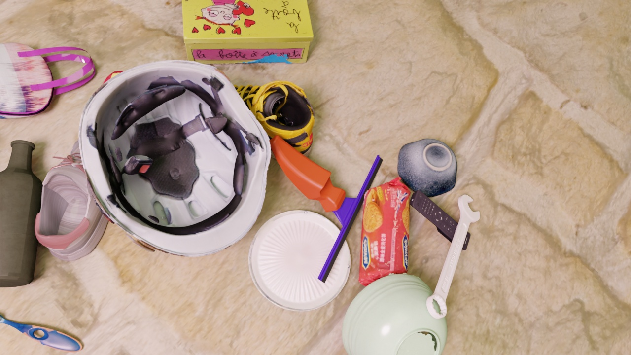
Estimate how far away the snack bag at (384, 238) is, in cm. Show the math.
Edge pixels: (387, 182), (383, 276)
Physical span ~ 14.6 cm
Span in pixels = sqrt((387 - 383)**2 + (276 - 182)**2) = 94 px
Focal length ~ 450 px
Distance = focal length * physical span / span in pixels = 450 * 14.6 / 94 = 69.9 cm
